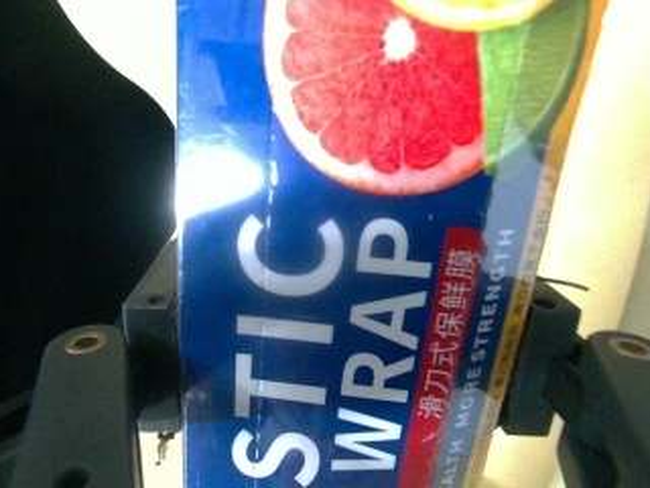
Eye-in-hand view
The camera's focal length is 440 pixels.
Q: For this image, is the spot at 413,175 less than 3 cm away from the camera? (yes/no)
A: No
Q: For the spot at 258,444 and the spot at 29,314, which is farther from the camera? Answer in a sentence.
A: Of the pair the spot at 258,444 and the spot at 29,314, the one farther out is the spot at 29,314.
Q: Estimate the distance from the camera to the spot at 518,297. Answer in a sentence.
A: The estimated depth of the spot at 518,297 from the camera is 7.1 cm.
Q: What depth would a depth sensor at the camera report for the spot at 98,397? Answer in a sentence.
A: Measured from the camera, the spot at 98,397 is 6.1 cm away.
Q: Would you say the spot at 254,373 lies more than 20 cm from where the camera is? (yes/no)
A: No
Q: Find out if the spot at 265,212 is farther than 3 cm from the camera
(yes/no)
A: Yes
Q: Tell me the distance between the spot at 254,373 and the spot at 258,444. Answer in a sentence.
A: Measured in 3D, the distance from the spot at 254,373 to the spot at 258,444 is 1.4 cm.
